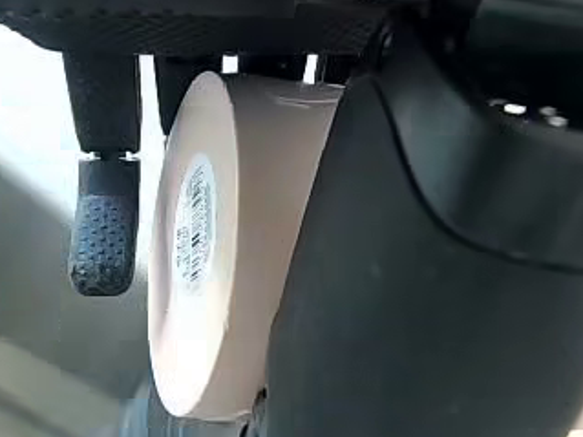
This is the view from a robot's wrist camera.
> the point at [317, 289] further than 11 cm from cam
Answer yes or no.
No.
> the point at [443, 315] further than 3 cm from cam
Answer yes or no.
Yes.
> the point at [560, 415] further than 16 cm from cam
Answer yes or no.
No.
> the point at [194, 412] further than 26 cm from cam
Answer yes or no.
No.
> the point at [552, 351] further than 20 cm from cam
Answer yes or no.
No.
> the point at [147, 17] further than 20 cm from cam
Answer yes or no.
No.
